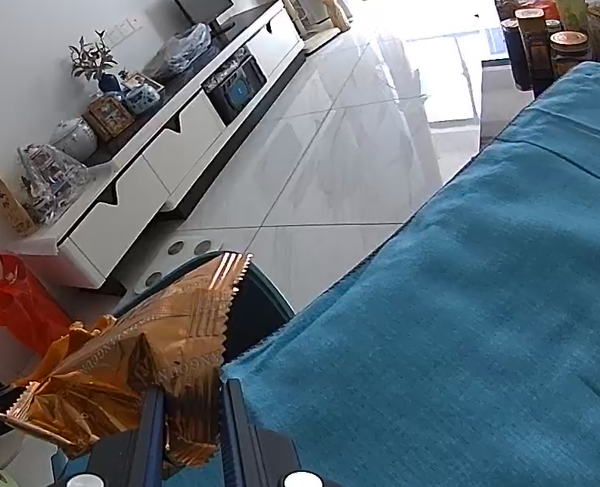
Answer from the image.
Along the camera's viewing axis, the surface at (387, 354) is 0.18m out.
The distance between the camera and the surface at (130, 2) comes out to 1.98m.
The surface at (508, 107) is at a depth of 0.87m.
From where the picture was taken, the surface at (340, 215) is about 1.47m away.
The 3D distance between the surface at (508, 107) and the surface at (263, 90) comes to 1.58m.
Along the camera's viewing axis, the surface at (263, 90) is 2.25m out.
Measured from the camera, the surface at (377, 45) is 2.47m away.
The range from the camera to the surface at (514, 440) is 0.13m.
